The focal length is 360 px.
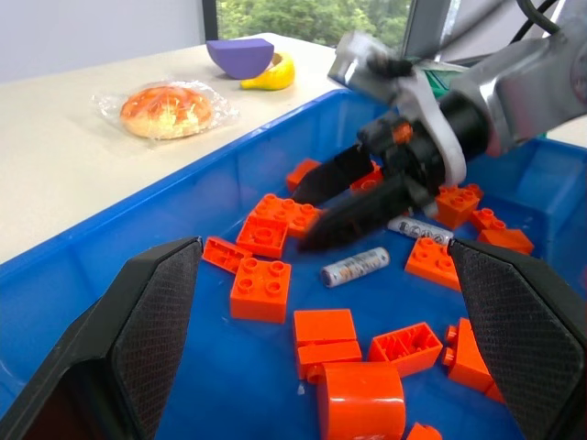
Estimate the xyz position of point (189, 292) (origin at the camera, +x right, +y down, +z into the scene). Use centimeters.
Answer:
(-2.7, 1.8, 9.1)

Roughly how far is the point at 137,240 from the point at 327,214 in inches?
4.43

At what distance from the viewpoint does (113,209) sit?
0.18 meters

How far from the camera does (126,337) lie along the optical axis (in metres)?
0.06

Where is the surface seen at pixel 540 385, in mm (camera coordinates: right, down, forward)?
(44, 30, 65)

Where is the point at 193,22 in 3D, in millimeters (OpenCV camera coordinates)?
(-241, -476, 849)

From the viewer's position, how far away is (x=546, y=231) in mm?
279

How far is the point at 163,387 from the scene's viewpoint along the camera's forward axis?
7.2 cm

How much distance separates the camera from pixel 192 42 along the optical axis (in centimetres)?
86.6

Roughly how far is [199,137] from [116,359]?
363 millimetres

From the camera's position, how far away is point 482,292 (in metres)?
0.09

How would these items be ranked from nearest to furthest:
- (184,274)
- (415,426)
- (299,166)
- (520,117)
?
(184,274) → (415,426) → (520,117) → (299,166)

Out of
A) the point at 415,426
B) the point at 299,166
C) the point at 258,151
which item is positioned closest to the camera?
the point at 415,426

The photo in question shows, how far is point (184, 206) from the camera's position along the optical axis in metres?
0.22

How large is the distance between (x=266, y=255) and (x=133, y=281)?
169 millimetres

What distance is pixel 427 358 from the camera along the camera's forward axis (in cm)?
17.6

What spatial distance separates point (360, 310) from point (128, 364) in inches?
6.72

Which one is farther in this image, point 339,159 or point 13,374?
point 339,159

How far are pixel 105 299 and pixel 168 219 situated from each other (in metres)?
0.15

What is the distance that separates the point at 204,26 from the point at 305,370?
2.953 feet

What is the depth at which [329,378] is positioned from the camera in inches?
5.99

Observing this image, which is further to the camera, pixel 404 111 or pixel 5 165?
pixel 5 165

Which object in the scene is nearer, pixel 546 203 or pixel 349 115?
pixel 546 203
